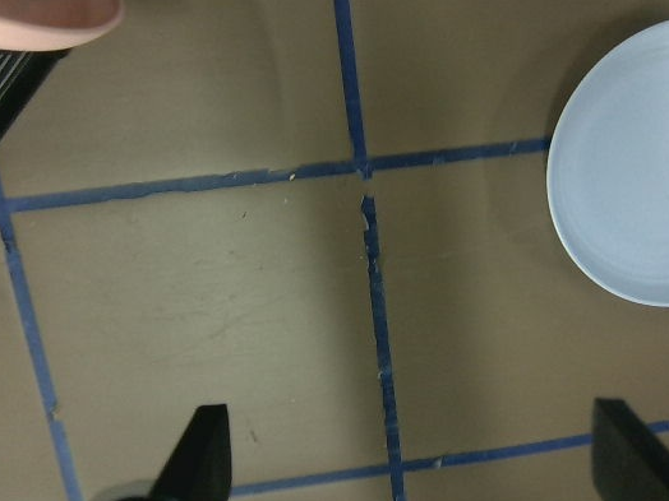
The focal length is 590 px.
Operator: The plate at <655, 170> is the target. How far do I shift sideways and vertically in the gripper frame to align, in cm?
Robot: 19.6 to the right; 5.1 up
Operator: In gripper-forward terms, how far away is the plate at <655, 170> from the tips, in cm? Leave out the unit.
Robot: 27.0
